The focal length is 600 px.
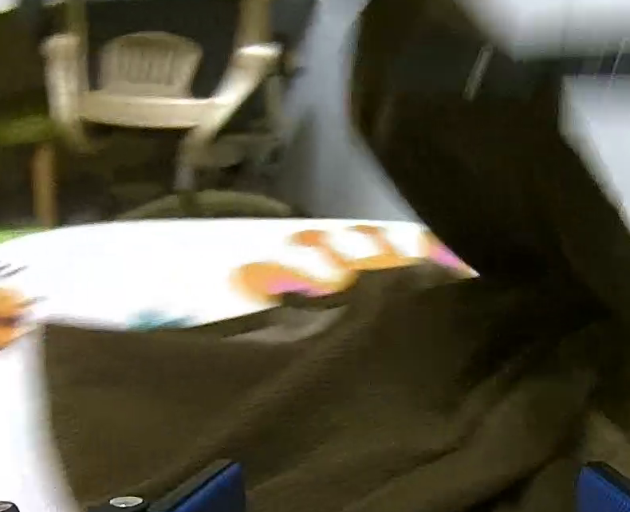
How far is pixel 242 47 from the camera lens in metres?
1.08

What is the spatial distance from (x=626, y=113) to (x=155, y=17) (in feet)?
2.94

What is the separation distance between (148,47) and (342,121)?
1.859 feet

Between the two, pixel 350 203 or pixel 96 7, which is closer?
pixel 96 7

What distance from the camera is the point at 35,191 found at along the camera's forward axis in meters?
1.51

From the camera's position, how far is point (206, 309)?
336mm

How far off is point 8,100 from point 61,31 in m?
0.36

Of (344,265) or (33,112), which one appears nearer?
(344,265)

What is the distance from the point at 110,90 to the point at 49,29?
0.22m

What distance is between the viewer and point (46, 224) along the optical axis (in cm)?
147.4

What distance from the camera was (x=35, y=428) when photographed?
0.25 m

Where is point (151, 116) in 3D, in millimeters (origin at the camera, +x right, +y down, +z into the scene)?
(-314, -268, 1082)

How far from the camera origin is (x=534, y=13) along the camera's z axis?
2.994ft

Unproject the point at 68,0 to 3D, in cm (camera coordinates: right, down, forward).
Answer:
(-52.4, -53.3, 107.7)

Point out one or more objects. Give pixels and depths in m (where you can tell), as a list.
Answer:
- beige office chair [152, 62]: 1.097 m
- dark brown knit garment [376, 405]

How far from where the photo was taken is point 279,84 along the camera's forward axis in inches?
45.07

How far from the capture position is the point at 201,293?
13.71 inches

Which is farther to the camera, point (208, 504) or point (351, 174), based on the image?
point (351, 174)
